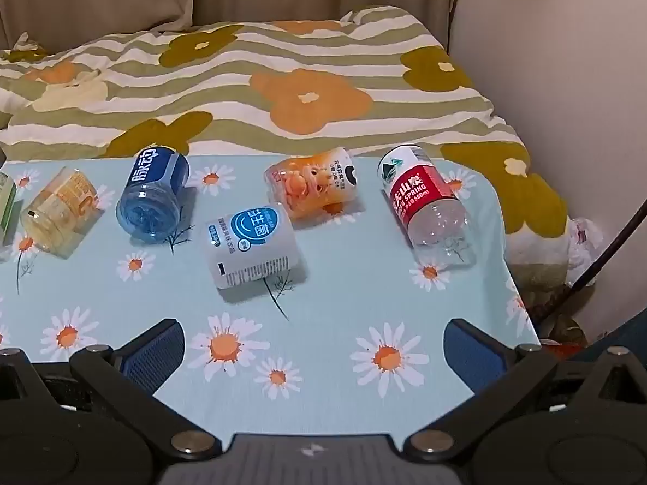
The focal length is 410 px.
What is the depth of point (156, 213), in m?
0.37
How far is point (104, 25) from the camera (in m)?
1.28
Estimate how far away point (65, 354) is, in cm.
30.5
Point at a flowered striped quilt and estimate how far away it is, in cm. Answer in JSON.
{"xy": [366, 82], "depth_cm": 97.9}
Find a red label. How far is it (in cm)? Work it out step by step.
Pixel: (421, 185)
Edges: (393, 206), (442, 178)
Size in pixels = √((442 - 393)² + (206 - 178)²) = 56 px
Physical size ≈ 5.5 cm
Depth = focal length · physical size / size in pixels = 410 · 5.5 / 56 = 40.3 cm
